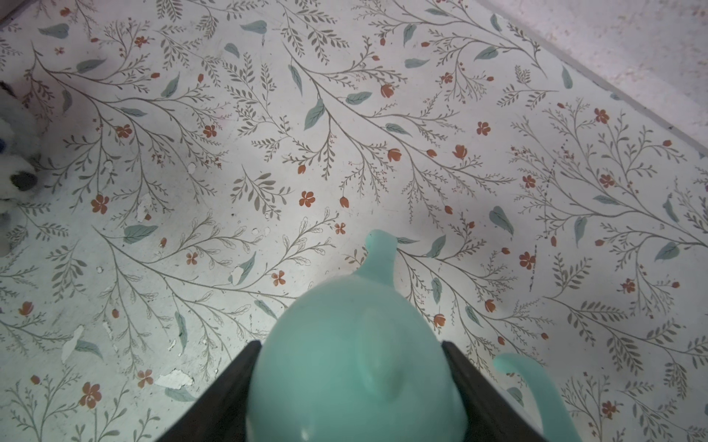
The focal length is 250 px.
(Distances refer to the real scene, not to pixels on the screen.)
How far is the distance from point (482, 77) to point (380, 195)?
189 millimetres

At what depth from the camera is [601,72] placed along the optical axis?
1.053 feet

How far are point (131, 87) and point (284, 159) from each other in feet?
0.627

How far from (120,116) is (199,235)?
0.156m

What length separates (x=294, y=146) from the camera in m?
0.273

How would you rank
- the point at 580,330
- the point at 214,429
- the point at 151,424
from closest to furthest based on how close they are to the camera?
the point at 214,429, the point at 151,424, the point at 580,330

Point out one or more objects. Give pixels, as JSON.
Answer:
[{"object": "cap", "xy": [345, 383]}]

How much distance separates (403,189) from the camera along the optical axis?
10.53 inches

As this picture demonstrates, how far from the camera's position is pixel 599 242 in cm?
26.5

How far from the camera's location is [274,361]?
0.072 meters

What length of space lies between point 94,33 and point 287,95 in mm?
237

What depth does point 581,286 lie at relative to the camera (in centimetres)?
25.5

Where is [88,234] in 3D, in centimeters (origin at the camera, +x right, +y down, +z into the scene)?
(-26.1, 1.7, 24.5)

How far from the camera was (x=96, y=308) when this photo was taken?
0.761 ft

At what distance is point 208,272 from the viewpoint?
9.58 inches

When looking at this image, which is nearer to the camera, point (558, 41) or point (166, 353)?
point (166, 353)

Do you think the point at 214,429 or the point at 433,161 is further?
the point at 433,161

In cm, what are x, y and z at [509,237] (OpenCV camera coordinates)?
(16.8, 2.0, 26.2)
